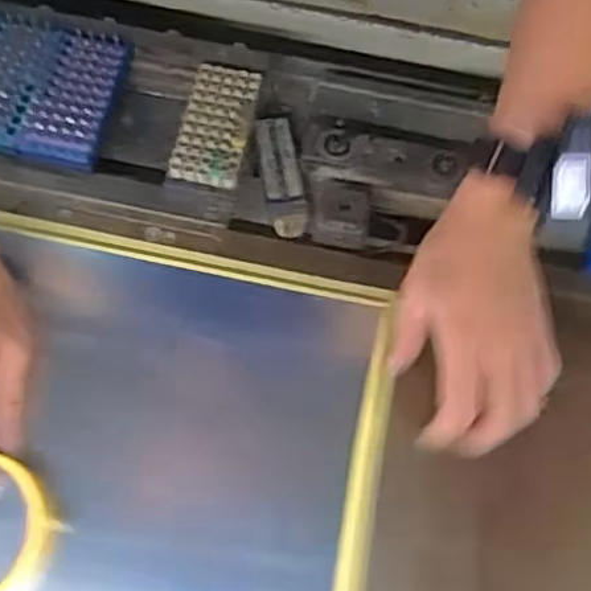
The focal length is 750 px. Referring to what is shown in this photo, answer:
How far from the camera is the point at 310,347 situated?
2.622 ft

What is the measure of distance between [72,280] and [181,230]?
261 millimetres

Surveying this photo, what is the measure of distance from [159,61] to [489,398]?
14.60 inches

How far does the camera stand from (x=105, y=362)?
747 millimetres

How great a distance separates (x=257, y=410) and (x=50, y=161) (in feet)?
1.138

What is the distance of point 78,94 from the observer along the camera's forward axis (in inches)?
21.95

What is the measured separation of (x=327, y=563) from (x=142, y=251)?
0.373 m

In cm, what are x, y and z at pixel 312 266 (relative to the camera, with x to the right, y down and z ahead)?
(1.2, -2.3, 55.9)

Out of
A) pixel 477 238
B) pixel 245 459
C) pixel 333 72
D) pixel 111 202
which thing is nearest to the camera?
pixel 477 238

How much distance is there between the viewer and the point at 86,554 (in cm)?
68.6

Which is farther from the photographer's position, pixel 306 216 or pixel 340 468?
pixel 340 468

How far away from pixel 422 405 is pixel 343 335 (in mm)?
295

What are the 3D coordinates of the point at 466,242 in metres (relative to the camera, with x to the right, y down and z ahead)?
(0.105, -0.034, 0.463)

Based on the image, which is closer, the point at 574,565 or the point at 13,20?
the point at 574,565

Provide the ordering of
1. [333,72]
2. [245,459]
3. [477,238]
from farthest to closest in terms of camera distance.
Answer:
[245,459]
[333,72]
[477,238]

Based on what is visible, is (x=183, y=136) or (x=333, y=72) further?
(x=333, y=72)

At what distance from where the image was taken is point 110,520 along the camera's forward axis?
70.2cm

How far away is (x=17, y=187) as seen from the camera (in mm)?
544

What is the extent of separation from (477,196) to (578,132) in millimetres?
77

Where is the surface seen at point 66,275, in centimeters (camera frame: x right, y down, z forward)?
(-23.3, -2.1, 75.7)

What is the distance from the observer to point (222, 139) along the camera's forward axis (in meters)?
0.560

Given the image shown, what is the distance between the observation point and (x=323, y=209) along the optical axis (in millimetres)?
570

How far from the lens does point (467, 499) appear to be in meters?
0.502
